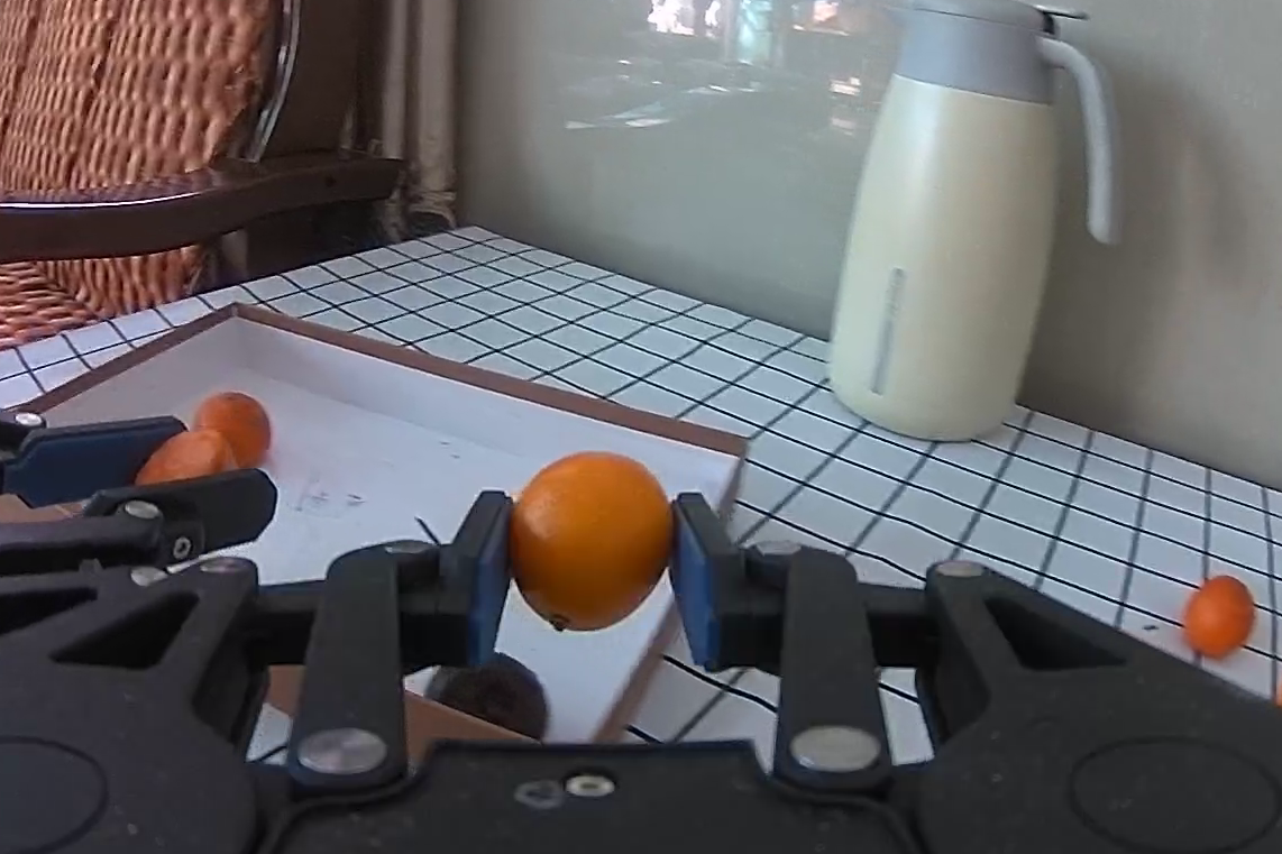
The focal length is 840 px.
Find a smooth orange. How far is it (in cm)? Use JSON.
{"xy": [594, 540], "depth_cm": 12.8}
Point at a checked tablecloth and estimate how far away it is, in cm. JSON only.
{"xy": [1060, 507], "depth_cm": 42.8}
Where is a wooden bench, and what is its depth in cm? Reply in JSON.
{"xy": [106, 113], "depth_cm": 101.2}
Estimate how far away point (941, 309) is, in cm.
47.1
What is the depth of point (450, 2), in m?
0.841
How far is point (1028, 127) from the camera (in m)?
0.435
